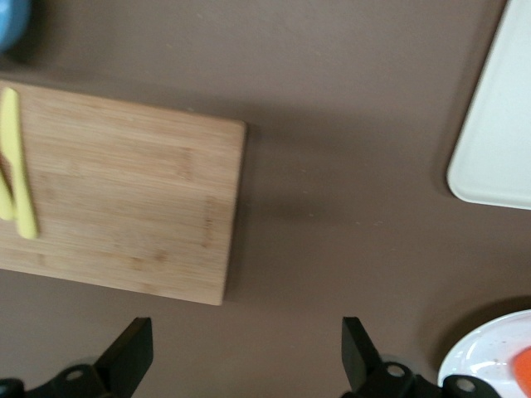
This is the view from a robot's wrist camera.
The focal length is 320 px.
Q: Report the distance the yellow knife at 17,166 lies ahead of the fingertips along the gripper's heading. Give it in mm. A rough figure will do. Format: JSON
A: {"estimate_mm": 190}
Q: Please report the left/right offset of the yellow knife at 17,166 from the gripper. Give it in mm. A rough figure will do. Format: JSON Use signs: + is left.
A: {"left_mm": 263}
